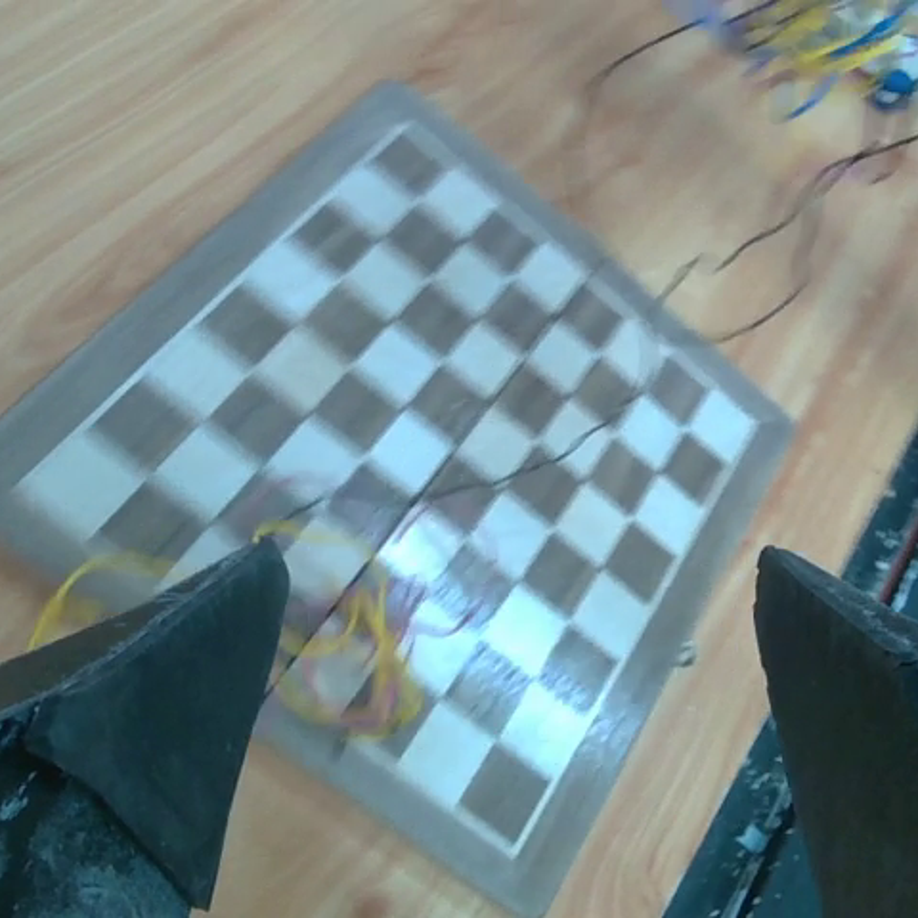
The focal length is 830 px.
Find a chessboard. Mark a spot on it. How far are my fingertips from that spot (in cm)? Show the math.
Where the fingertips would meet: pixel (515, 563), depth ≈ 14.9 cm
Chessboard: pixel (398, 373), depth ≈ 37.7 cm
Ahead = object depth - fingertip depth = 37.7 - 14.9 = 22.8 cm
Right of the fingertips ≈ -5.5 cm
Down from the fingertips ≈ -6.0 cm
Straight-line distance = √(ahead² + right² + down²) = √(22.8² + (-5.5)² + (-6.0)²) = 24.2 cm
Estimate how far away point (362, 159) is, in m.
0.40
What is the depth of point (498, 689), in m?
0.35
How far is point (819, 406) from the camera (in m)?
0.51
